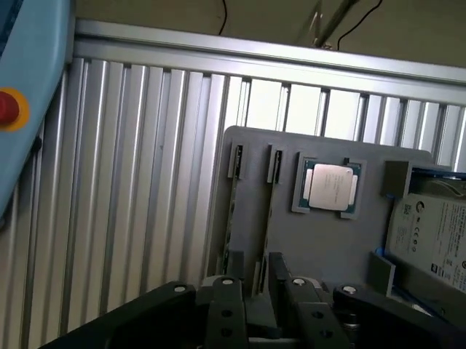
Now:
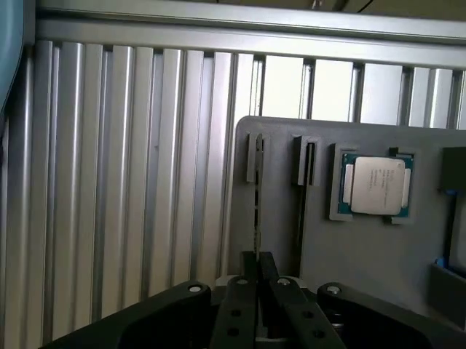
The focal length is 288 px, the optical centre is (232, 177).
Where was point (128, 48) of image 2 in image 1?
[143, 67]
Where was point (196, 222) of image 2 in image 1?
[189, 208]
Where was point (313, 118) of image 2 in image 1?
[286, 130]
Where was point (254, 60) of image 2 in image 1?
[242, 82]
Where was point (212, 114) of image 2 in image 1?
[206, 123]
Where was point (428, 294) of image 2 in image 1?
[368, 274]
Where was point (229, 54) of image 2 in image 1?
[223, 76]
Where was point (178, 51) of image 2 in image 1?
[183, 71]
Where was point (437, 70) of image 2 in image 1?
[388, 98]
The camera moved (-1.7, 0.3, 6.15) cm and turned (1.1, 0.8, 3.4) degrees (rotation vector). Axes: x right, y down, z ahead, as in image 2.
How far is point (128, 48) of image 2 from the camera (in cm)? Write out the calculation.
Match in image 1: (143, 67)
Lens distortion: small
With the camera's turn undone = (143, 67) rotated by (-1.1, -0.8, -3.4) degrees = (133, 78)
Shift in y = 78 - 48 = 30 px
Pixels from centre = 78 - 177 = -99 px
Depth = (focal length × move down - pixels from centre × move ahead) / shift = (288 × 0.3 - (-99) × 6.15) / 30 = (86.4 - (-608.85)) / 30 = 695.25 / 30 = 23.2 cm
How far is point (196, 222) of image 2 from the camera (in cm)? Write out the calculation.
Match in image 1: (189, 208)
Lens distortion: small
With the camera's turn undone = (189, 208) rotated by (-1.1, -0.8, -3.4) degrees = (187, 216)
Shift in x = 187 - 196 = -9 px, too small to triangulate
Depth by eye ≈ 23.3 cm
